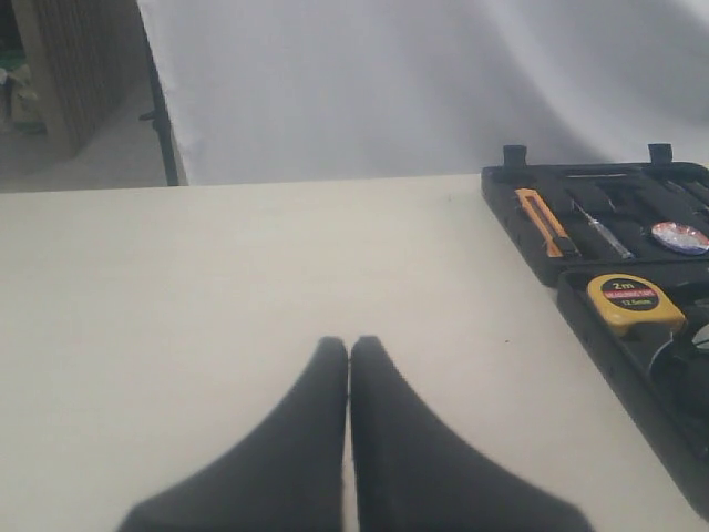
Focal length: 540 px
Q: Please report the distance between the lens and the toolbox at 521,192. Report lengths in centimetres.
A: 58.4 centimetres
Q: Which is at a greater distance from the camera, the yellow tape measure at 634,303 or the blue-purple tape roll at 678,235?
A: The blue-purple tape roll
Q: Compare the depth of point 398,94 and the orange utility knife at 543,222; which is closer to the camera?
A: The orange utility knife at 543,222
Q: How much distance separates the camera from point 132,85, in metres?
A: 2.821 metres
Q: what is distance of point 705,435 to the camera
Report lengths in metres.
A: 0.310 metres
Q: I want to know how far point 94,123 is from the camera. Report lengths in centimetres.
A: 241.9 centimetres
